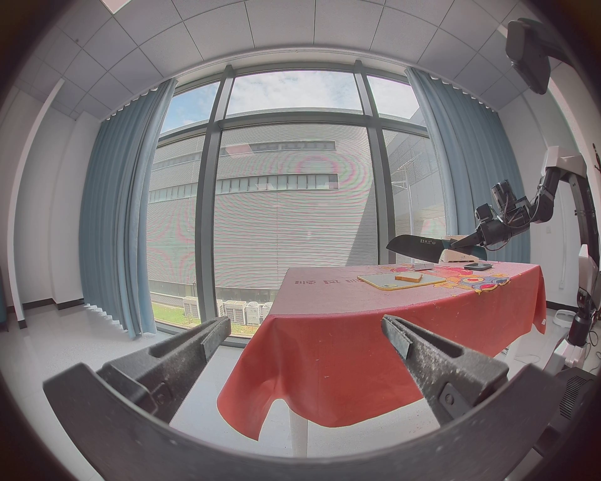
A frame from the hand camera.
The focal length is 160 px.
> Need the farther of pixel x=325, y=181 and pixel x=266, y=337 from the camera. Reply in plain English.
It's pixel x=325, y=181.
> Please tell me whether pixel x=161, y=316 or pixel x=443, y=184 is farther from the camera. Reply in plain English.
pixel x=161, y=316
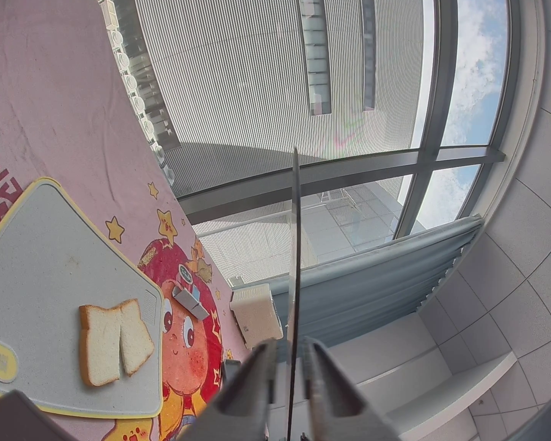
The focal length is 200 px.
> Need the farther of pixel x=382, y=328 and pixel x=159, y=242 from the camera. Reply in plain English.
It's pixel x=382, y=328.
> Please tell me whether pixel x=165, y=91 or pixel x=382, y=137 is farther from the camera. Reply in plain English.
pixel x=382, y=137
